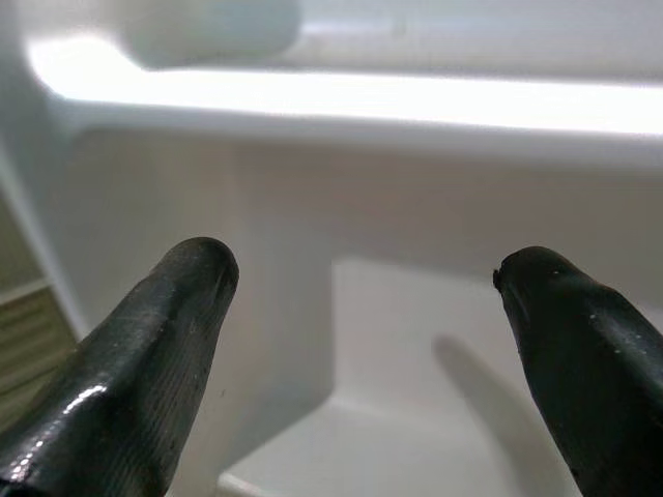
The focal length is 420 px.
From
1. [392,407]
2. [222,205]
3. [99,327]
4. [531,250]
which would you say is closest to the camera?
[99,327]

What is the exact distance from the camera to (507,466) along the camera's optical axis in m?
0.21

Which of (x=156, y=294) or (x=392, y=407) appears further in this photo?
(x=392, y=407)

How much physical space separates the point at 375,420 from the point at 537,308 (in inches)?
7.05

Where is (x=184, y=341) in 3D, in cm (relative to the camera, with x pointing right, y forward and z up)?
(-2.4, 6.9, -1.6)

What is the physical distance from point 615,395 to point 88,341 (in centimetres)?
7.7

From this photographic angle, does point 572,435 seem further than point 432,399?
No

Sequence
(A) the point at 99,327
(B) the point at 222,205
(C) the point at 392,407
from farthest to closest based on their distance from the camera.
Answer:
(C) the point at 392,407, (B) the point at 222,205, (A) the point at 99,327

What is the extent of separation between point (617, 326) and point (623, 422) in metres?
0.01

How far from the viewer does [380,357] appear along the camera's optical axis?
0.22 m

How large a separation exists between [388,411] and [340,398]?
1.16 inches

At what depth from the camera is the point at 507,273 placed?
9.5 cm

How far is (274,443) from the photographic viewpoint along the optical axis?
23.1 cm

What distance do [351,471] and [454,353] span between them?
0.09m

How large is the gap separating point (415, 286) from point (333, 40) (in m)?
0.11

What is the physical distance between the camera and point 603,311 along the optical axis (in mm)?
67

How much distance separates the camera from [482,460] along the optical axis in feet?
0.70

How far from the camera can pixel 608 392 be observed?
62 millimetres

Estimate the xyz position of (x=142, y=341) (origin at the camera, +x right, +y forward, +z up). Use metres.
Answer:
(-0.028, 0.060, -0.014)

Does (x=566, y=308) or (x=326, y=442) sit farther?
(x=326, y=442)

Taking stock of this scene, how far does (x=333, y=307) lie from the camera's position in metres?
0.21

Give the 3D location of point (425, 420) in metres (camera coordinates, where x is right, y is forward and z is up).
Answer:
(0.052, 0.230, -0.098)

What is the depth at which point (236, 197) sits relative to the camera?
0.18 metres
